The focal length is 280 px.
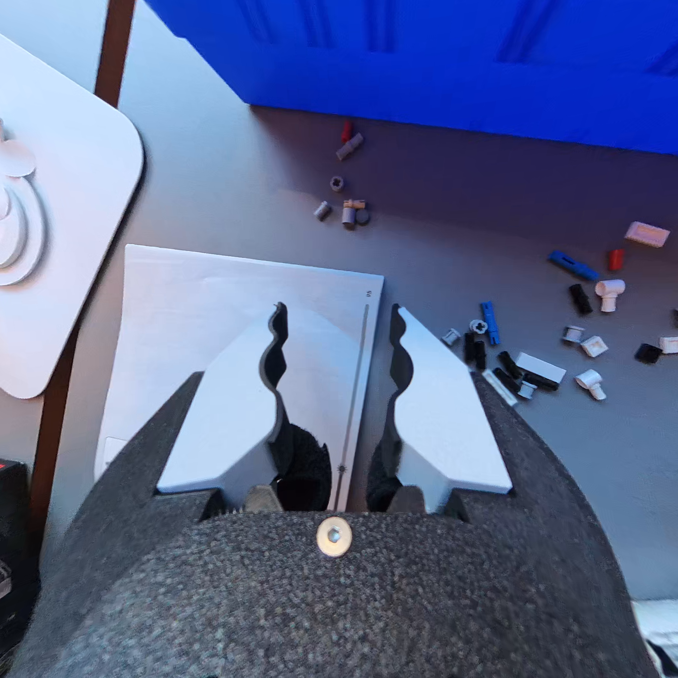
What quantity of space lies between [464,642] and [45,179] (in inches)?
12.20

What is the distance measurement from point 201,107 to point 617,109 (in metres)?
0.212

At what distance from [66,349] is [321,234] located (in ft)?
0.699

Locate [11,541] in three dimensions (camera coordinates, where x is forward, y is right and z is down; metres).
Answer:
(0.226, -0.260, 0.160)

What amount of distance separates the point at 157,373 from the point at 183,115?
167 millimetres

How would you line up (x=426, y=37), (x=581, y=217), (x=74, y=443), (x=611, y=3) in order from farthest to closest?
(x=74, y=443), (x=581, y=217), (x=426, y=37), (x=611, y=3)

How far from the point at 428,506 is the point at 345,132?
0.179 metres

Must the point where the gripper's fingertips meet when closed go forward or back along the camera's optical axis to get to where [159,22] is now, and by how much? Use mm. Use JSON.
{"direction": "forward", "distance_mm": 22}

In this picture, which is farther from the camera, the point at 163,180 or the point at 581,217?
the point at 163,180

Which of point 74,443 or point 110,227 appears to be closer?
point 110,227

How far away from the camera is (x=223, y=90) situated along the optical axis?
0.172m

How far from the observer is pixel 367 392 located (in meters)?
0.177

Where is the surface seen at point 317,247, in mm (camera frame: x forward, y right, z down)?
(173, -13, -56)

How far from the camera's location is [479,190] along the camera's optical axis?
0.154 m

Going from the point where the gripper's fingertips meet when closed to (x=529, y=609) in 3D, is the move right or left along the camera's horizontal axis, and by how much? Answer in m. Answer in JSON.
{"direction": "right", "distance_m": 0.028}

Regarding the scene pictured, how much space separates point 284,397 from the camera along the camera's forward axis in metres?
0.183

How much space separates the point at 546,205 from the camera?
14.9cm

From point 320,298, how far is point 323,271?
0.054ft

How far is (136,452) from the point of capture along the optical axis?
6.8 cm

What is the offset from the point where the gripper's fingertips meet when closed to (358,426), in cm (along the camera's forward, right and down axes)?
(2.4, 1.2, 6.9)

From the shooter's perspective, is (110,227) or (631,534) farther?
(110,227)

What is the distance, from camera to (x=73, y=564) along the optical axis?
49 mm

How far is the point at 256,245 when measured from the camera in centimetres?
18.0

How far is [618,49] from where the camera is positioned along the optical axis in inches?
3.48

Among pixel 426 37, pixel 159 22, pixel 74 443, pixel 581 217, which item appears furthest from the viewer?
pixel 74 443

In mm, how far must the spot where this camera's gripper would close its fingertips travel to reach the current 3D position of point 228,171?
116

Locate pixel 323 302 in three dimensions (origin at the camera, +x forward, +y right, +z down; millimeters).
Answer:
(174, -9, -23)
